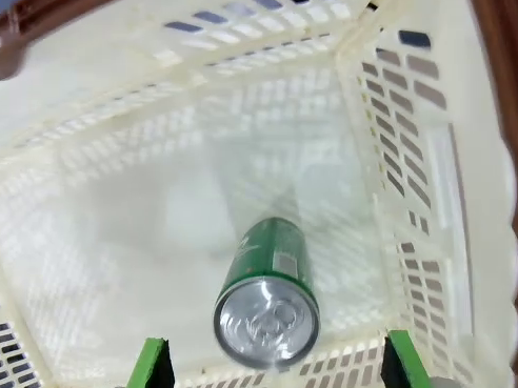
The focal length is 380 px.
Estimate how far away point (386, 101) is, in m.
0.194
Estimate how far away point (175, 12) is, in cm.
10.8
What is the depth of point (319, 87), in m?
0.269
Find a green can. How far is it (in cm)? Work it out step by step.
Pixel: (269, 295)
Edges: (220, 292), (313, 292)
Apparent span = 313 - 220 = 93 px
Physical span ~ 4.3 cm
Depth = focal length * physical span / apparent span = 380 * 4.3 / 93 = 17.6 cm
